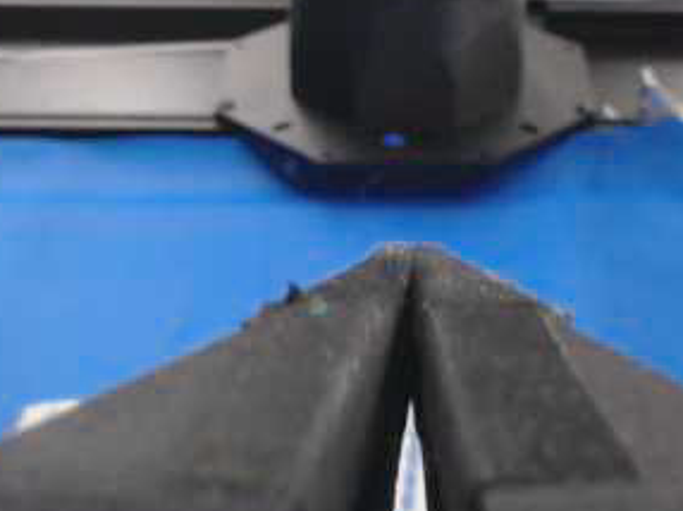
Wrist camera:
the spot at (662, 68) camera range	38.1 inches
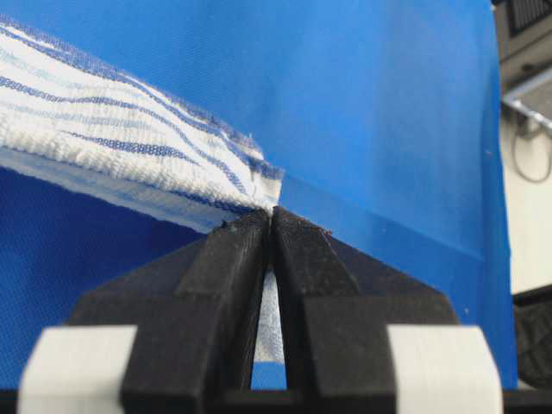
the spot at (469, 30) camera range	17.6 inches
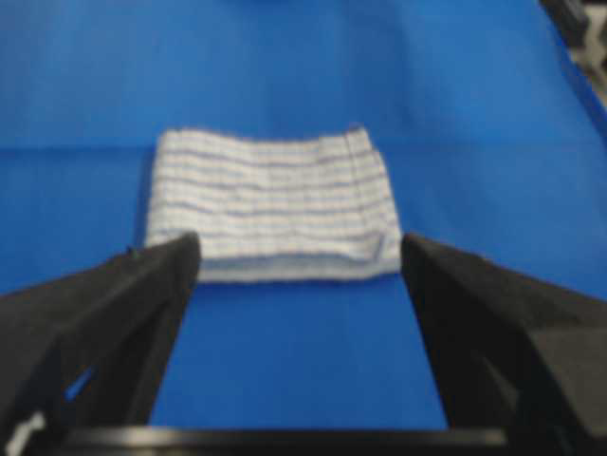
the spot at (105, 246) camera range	17.8 inches
